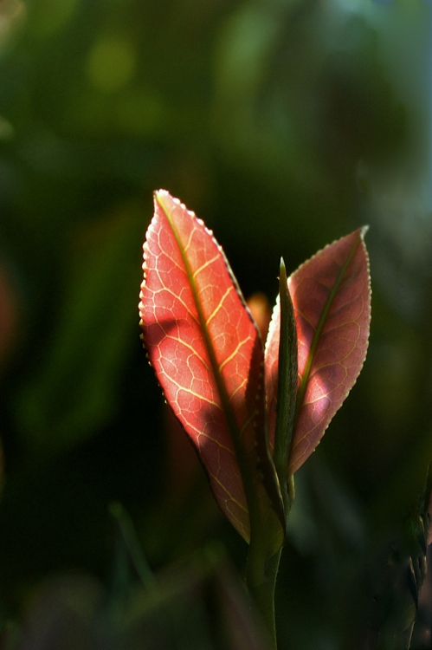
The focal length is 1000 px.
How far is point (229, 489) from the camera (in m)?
0.12
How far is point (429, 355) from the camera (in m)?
0.15
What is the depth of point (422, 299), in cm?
15.4
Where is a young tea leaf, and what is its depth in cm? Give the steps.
Position in the image: (202, 349)
Endpoints: (163, 191), (246, 539)
Size in pixels = sqrt((246 - 163)^2 + (539 - 191)^2) = 358 px
True size ≈ 4.4 cm
Depth = focal length * true size / size in pixels = 1000 * 4.4 / 358 = 12.3 cm
